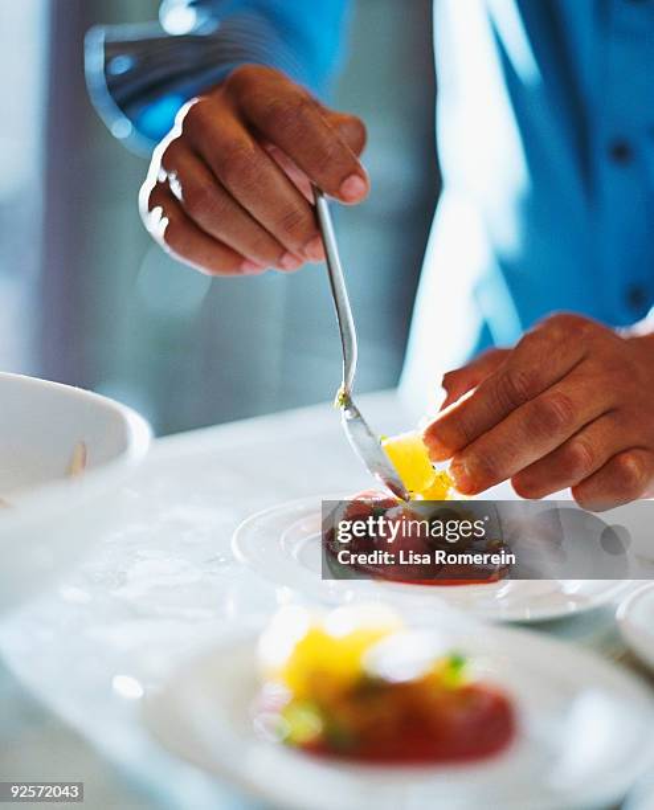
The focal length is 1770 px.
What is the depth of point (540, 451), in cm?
92.9
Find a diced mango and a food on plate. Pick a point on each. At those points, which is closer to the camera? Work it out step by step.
Diced mango: at (416, 466), depth ≈ 91.1 cm
Food on plate: at (376, 692), depth ≈ 64.5 cm
Depths: 64.5 < 91.1
Closer: food on plate
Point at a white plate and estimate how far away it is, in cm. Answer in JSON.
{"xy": [491, 601], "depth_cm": 81.2}
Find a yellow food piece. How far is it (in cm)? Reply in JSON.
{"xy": [327, 662], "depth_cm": 65.4}
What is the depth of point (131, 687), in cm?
72.2
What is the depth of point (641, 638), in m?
0.750
